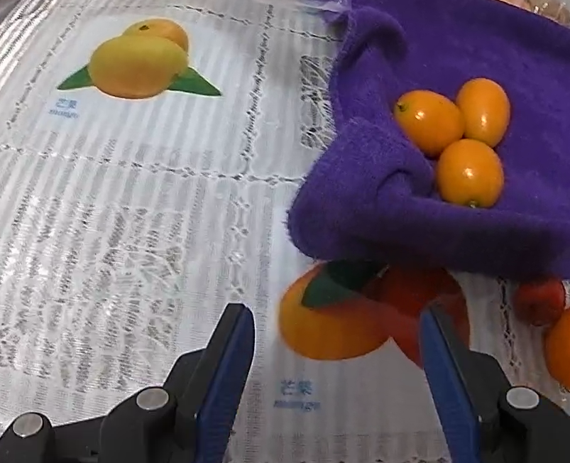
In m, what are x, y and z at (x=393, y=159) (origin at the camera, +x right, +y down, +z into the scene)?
(0.039, -0.026, 0.152)

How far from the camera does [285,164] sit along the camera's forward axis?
20.0 cm

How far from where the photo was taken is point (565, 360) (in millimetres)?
155

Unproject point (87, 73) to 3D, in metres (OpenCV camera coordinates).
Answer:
(-0.109, -0.082, 0.208)

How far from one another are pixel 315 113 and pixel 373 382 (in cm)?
13.5

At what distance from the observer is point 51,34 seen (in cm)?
22.1

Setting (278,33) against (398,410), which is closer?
(398,410)

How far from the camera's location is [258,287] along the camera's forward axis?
0.17m

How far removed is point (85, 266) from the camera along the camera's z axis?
160 mm

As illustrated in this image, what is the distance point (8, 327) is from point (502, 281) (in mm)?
215

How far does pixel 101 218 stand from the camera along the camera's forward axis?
0.17 m

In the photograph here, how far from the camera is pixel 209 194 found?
186mm

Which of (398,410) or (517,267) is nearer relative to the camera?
(398,410)

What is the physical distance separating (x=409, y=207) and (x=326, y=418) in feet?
0.27

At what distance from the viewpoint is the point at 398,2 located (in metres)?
0.26

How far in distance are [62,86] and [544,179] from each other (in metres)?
0.28

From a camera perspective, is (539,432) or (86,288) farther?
(86,288)

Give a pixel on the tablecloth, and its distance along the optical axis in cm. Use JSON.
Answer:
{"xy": [96, 223], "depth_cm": 17.0}
